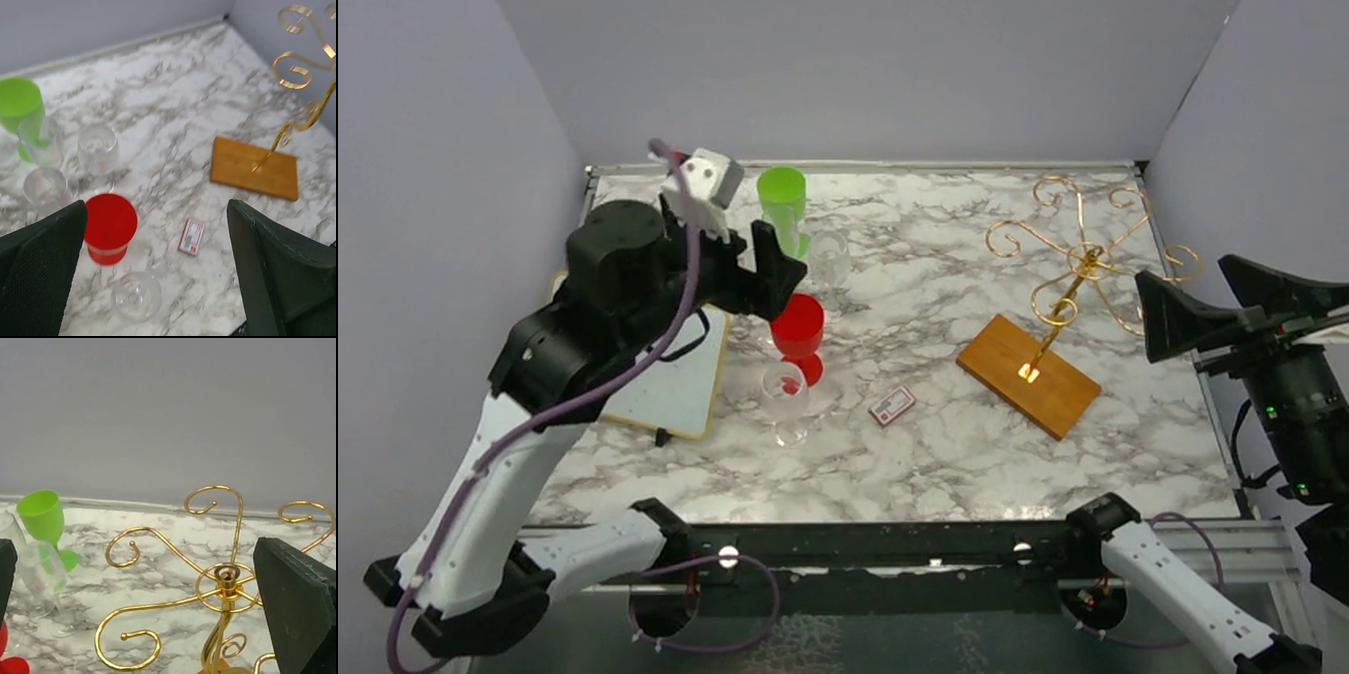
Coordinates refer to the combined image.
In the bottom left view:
**Question:** side-to-side offset of the rack at (229,586) from fingertips
a: right 74 mm
b: left 74 mm
**Answer:** a

**Question:** Give me the range from the camera to the rack at (229,586).
a: 492 mm
b: 692 mm
c: 972 mm
d: 350 mm
**Answer:** d

